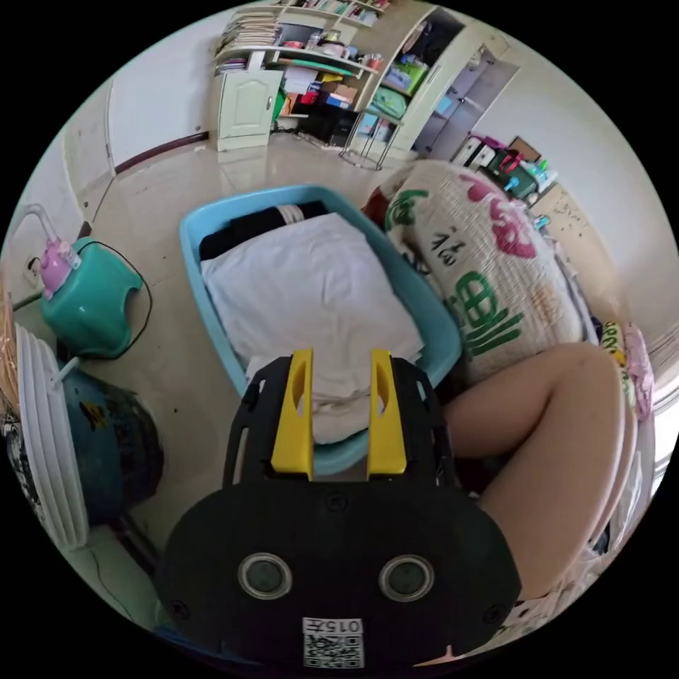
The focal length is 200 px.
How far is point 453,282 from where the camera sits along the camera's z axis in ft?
1.680

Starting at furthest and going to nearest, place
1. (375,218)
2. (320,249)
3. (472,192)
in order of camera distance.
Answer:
1. (375,218)
2. (320,249)
3. (472,192)

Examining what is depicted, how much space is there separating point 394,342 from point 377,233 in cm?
41.4

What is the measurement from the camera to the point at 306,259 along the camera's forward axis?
58.3 cm

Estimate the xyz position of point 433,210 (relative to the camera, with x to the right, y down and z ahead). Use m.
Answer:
(0.267, -0.392, 0.457)

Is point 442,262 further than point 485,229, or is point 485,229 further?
point 442,262

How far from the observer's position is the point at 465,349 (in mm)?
566

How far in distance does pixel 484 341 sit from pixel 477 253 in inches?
9.69

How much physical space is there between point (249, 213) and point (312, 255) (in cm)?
35.3

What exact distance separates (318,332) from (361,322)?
0.131 metres

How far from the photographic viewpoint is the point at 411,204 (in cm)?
50.3

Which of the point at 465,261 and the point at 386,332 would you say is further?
the point at 386,332

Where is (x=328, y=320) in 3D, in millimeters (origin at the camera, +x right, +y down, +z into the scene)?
(-36, -73, 560)

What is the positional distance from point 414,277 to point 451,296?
152 millimetres

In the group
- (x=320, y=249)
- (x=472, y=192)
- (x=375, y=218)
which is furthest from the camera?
(x=375, y=218)

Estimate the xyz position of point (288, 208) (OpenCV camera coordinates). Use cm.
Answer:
(-20.7, -54.5, 65.8)

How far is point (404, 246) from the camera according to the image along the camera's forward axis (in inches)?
23.67

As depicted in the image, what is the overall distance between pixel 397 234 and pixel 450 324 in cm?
34.9

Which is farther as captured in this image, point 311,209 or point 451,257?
point 311,209

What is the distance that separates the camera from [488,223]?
361 mm

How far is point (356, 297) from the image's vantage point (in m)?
0.589

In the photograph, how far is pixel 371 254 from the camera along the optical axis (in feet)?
2.043

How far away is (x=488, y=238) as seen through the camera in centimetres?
37.5
